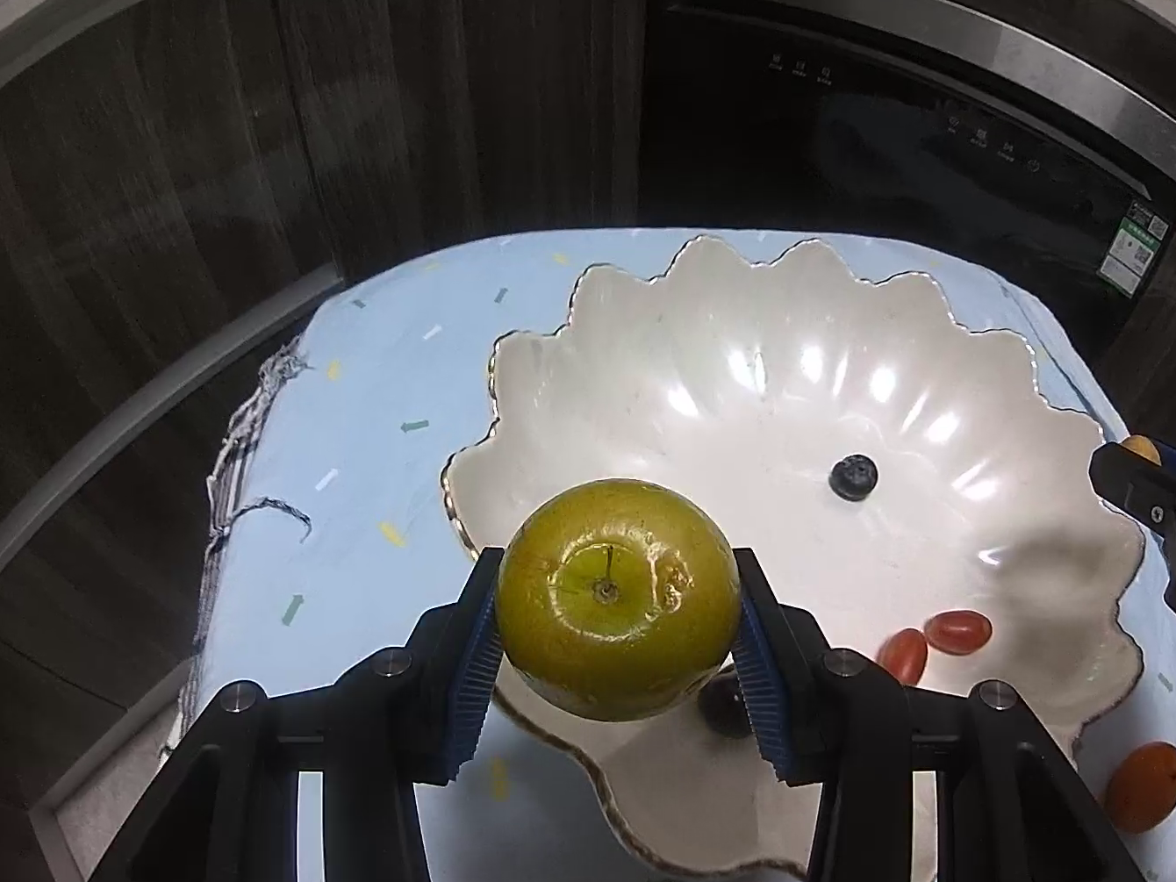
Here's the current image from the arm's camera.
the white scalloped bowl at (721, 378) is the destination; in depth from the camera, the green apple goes farther
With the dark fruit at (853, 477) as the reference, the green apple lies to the left in the picture.
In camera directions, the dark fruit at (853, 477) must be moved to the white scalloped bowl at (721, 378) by 5.4 cm to the left, 4.7 cm up and 3.9 cm forward.
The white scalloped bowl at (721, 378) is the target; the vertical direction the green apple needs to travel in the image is up.
